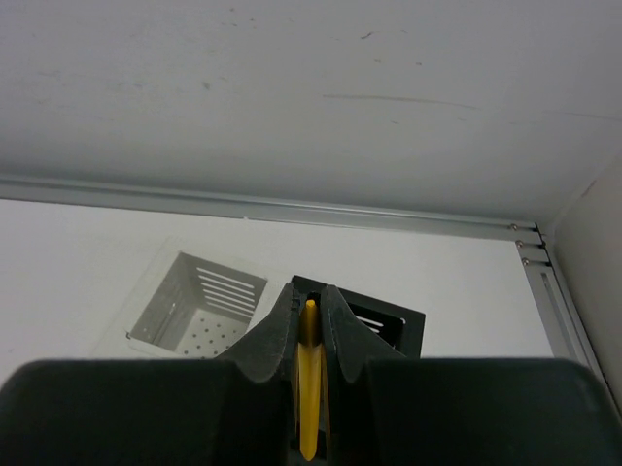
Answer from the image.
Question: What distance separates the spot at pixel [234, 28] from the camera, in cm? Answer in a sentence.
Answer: It's 37.0 centimeters away.

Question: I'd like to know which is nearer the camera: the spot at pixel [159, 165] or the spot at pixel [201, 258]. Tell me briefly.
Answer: the spot at pixel [201, 258]

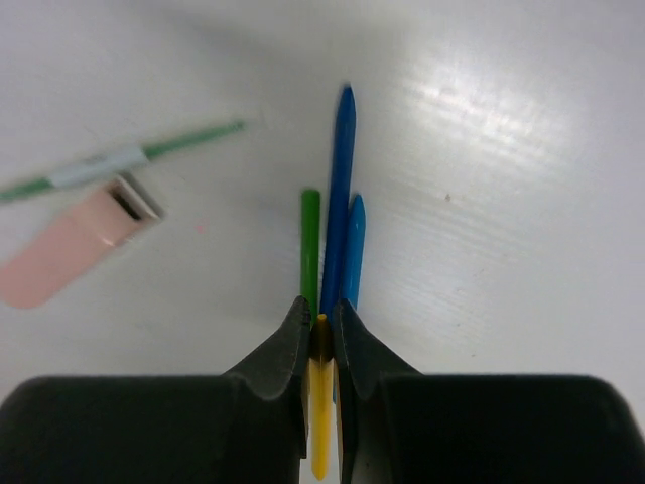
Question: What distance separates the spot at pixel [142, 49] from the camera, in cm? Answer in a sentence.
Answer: It's 15.8 centimeters away.

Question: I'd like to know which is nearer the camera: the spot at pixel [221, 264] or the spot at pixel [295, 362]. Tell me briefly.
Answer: the spot at pixel [295, 362]

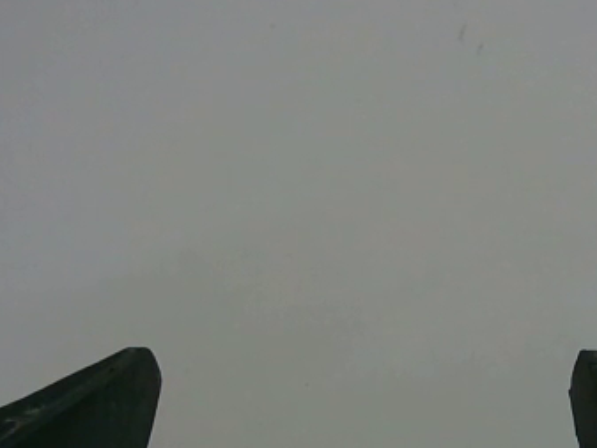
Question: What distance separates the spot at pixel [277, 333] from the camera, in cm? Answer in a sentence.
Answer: It's 37.2 centimeters away.

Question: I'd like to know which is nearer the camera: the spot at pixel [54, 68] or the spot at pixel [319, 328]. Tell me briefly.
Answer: the spot at pixel [319, 328]

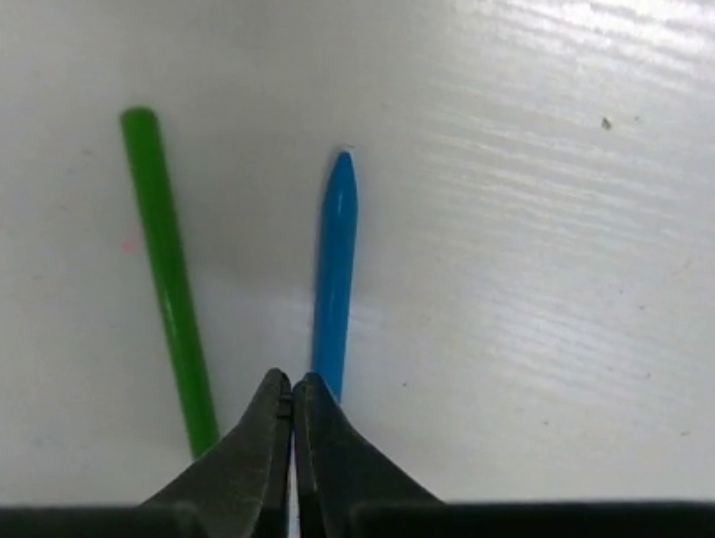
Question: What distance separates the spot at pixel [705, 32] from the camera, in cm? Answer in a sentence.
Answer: It's 14.7 centimeters away.

